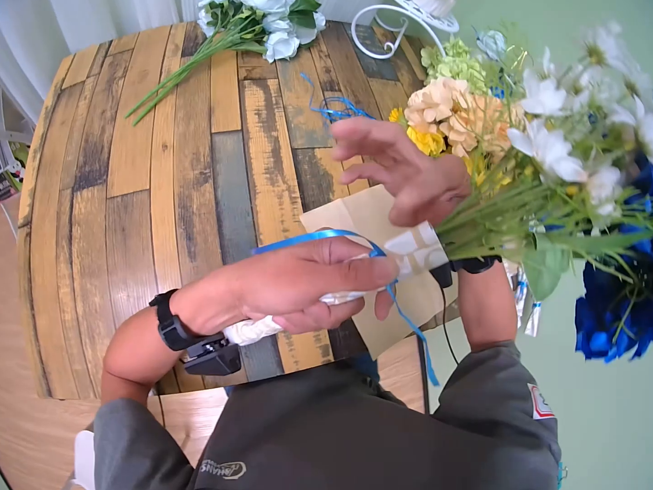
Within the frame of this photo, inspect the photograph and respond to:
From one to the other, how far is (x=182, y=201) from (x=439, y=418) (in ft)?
1.526

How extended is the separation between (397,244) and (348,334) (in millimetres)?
283

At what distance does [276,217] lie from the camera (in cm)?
43.7

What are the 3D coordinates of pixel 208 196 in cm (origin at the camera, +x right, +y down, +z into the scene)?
(-18.8, -7.8, 41.2)

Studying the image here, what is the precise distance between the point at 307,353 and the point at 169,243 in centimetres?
27.2

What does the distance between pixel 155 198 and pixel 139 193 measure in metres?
0.034

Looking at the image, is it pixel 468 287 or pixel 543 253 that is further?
pixel 468 287

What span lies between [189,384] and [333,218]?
345 millimetres

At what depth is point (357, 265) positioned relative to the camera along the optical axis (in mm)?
182

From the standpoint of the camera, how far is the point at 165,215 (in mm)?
388

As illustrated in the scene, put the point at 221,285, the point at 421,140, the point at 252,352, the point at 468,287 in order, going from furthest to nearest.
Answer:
the point at 421,140 > the point at 252,352 > the point at 468,287 > the point at 221,285

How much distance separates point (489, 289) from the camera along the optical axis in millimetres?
289

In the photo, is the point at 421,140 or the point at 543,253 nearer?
the point at 543,253

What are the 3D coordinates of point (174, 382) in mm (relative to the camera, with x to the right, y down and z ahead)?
(-229, 204, 337)

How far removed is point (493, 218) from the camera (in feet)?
0.488

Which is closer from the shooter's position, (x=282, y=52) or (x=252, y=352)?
(x=252, y=352)

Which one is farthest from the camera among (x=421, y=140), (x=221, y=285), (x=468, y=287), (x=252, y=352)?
(x=421, y=140)

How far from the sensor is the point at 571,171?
0.104 metres

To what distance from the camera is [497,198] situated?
0.146m

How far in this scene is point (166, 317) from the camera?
0.743 ft

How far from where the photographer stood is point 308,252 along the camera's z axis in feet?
0.650

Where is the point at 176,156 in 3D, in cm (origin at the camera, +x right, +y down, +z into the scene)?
(-25.5, -15.2, 41.2)

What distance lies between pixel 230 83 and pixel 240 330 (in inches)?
18.65
